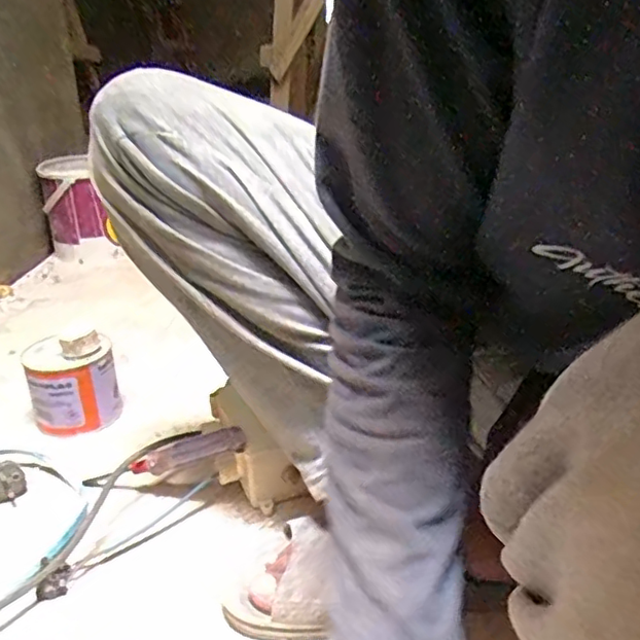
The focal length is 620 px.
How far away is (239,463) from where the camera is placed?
589 millimetres

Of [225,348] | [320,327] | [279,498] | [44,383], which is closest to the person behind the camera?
[320,327]

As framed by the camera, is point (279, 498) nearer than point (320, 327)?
No

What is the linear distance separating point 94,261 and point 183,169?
992mm

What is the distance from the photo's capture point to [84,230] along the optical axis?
51.47 inches

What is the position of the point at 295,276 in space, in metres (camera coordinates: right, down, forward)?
(-0.017, -0.031, 0.443)

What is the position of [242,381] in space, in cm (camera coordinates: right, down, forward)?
(-6.5, 5.1, 51.9)

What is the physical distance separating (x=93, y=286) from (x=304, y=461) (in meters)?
0.916

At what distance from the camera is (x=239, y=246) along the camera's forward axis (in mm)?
446

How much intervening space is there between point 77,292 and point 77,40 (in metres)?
0.751

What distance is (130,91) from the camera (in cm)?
45.8

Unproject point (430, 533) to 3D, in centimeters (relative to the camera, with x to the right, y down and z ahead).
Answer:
(5.3, 10.3, 30.2)

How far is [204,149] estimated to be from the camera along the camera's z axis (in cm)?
43.7

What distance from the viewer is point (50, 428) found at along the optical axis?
74.2cm

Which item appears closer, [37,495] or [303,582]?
[303,582]

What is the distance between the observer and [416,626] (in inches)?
11.20

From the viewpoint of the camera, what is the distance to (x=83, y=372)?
0.705 meters

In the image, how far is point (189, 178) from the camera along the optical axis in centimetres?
43.5

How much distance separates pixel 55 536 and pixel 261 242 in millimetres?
381

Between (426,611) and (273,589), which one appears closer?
(426,611)

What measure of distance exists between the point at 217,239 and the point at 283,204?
2.14 inches

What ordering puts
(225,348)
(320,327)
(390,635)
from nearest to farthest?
(390,635)
(320,327)
(225,348)

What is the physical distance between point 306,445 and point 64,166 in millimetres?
1077
